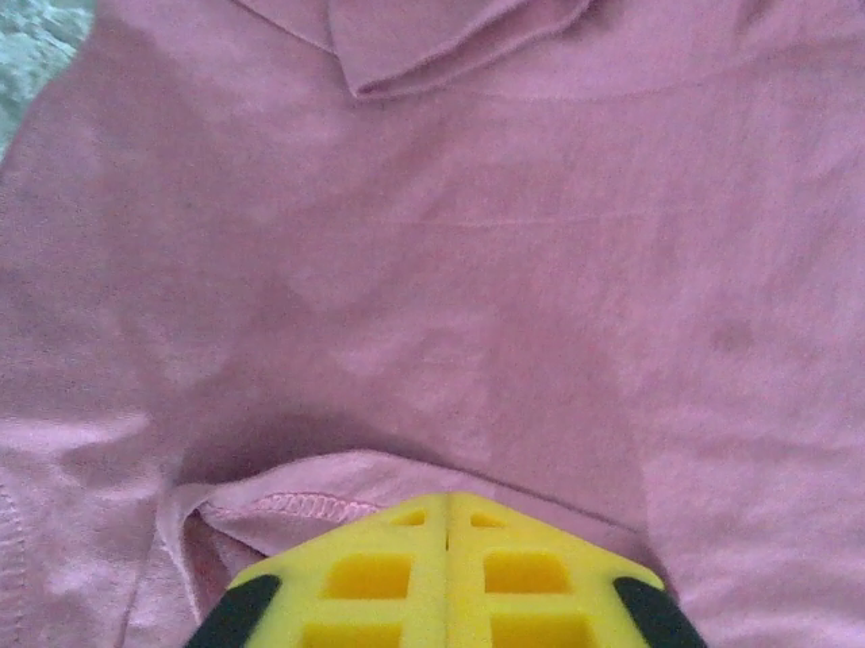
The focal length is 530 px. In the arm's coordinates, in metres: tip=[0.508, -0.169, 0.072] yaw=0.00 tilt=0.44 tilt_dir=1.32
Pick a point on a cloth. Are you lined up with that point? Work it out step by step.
Cloth: at (346, 257)
Where the gripper would land: (425, 453)
Error right in the picture ≈ -0.020 m
Error up in the picture ≈ 0.052 m
Picture right, in the arm's axes = (cos(yaw), sin(yaw)) = (cos(0.00), sin(0.00)) = (1.000, 0.000)
Picture up, in the arm's axes = (-sin(yaw), cos(yaw)) = (0.000, 1.000)
Move = error right × picture right + error up × picture up = -0.020 × (1.000, 0.000) + 0.052 × (0.000, 1.000) = (-0.020, 0.052) m
New position = tip + move = (0.508, -0.169) + (-0.020, 0.052) = (0.488, -0.117) m
Length of the move = √((-0.020)² + 0.052²) = 0.056 m
Lined up (within 0.02 m)? 0.056 ≥ 0.02, so no
